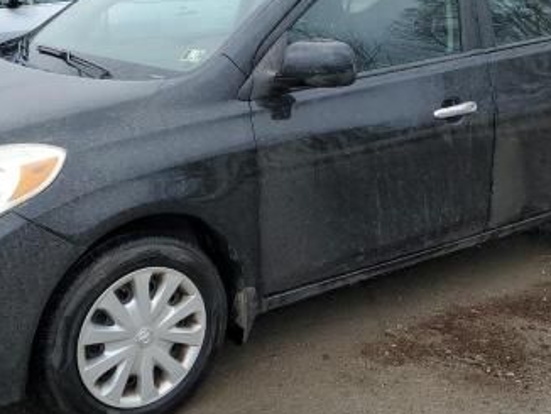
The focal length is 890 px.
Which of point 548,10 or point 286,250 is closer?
point 286,250

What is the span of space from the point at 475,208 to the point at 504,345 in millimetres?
610

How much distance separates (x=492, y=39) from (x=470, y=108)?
392 mm

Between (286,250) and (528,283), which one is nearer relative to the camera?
(286,250)

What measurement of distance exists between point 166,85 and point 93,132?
1.20 ft

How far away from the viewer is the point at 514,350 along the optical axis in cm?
383

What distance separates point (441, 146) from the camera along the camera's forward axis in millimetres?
3800

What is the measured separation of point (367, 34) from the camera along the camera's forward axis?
12.0ft

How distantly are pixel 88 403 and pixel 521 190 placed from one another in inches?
90.5

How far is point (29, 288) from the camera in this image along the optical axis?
2.73m

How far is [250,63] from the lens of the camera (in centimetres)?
327

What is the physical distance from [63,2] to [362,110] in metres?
5.65

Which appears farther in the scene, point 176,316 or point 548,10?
point 548,10

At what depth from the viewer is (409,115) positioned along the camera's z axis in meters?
3.68

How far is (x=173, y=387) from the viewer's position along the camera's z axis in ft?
10.4

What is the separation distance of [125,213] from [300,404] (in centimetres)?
104

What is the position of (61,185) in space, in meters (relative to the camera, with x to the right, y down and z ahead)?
(-0.67, -0.07, 2.78)

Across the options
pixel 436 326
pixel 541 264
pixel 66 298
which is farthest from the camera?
pixel 541 264

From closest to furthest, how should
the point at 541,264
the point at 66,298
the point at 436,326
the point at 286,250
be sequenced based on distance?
the point at 66,298 → the point at 286,250 → the point at 436,326 → the point at 541,264

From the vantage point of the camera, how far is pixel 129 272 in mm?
2941

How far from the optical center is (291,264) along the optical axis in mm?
3430

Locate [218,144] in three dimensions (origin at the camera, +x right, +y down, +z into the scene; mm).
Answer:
(-199, -219, 3122)

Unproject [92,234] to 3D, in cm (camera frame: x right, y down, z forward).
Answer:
(-58, 9, 281)
